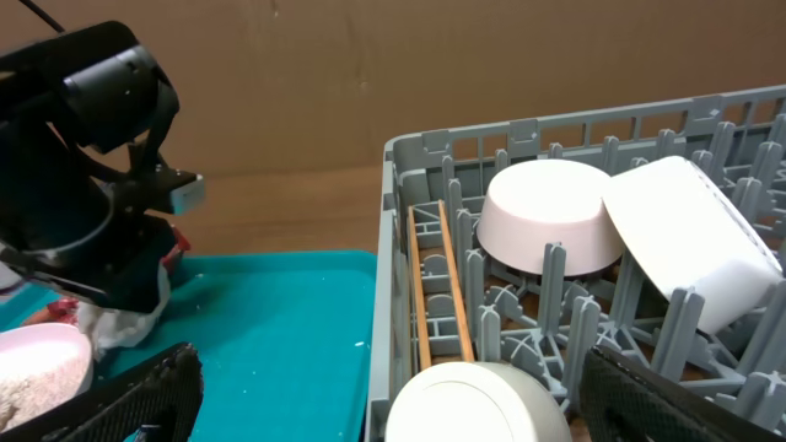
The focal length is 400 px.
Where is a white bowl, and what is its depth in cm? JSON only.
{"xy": [696, 247], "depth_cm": 21.6}
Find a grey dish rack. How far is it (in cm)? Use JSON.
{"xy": [721, 129], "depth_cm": 38.2}
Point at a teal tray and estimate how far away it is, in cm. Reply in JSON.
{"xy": [272, 312], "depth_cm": 36.8}
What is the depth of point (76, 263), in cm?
27.5
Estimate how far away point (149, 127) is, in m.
0.268
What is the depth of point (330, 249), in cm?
44.6
